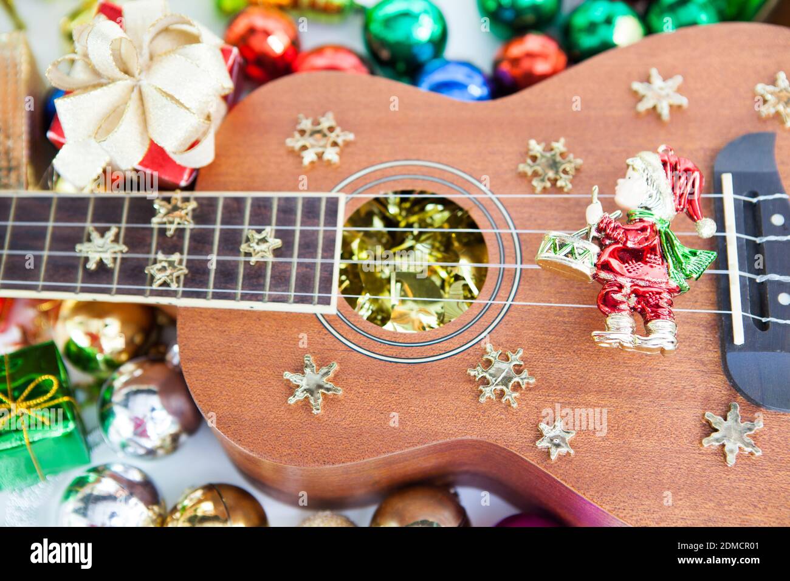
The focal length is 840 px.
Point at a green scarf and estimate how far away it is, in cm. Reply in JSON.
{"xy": [677, 251], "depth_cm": 30.7}
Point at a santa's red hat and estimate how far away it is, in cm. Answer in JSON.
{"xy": [686, 189], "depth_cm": 30.2}
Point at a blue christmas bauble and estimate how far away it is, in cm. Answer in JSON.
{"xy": [454, 80], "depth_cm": 38.0}
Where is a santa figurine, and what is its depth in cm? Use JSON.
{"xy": [648, 250], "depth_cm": 30.6}
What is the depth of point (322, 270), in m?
0.341
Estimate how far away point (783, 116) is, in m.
0.344
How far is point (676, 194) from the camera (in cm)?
30.1
